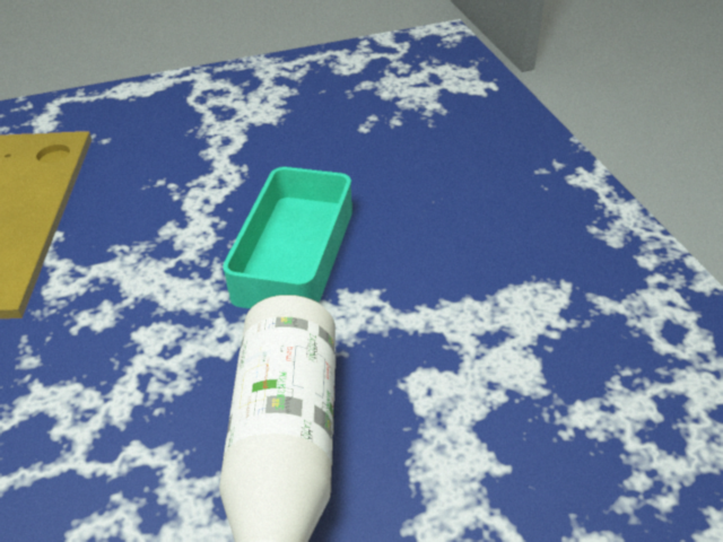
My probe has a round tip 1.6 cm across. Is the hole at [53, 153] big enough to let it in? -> yes
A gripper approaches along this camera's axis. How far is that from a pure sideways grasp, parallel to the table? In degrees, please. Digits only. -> 43
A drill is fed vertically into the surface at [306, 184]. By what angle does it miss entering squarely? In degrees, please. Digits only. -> 90
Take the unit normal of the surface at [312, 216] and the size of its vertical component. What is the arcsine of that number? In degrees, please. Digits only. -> 90
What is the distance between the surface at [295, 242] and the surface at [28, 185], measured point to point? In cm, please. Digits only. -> 20.1
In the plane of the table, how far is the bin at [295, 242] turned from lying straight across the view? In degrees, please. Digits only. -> 77
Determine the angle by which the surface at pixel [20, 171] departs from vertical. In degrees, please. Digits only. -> 90
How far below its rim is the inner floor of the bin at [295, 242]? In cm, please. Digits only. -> 2.4
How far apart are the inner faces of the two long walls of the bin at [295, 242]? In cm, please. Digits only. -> 5.0
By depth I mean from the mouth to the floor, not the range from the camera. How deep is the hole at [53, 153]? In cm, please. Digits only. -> 0.6
